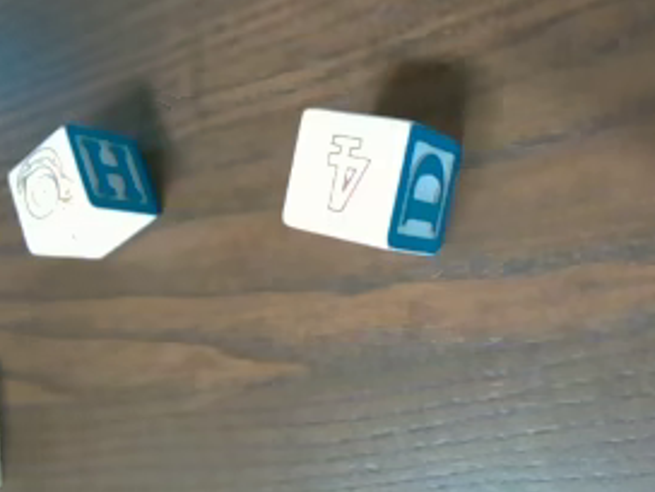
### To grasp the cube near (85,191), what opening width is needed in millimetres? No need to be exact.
42 millimeters.

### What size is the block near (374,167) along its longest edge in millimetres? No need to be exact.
40 millimeters.

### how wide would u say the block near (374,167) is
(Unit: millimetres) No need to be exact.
29 millimeters.

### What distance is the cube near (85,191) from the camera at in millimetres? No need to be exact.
232 millimeters.

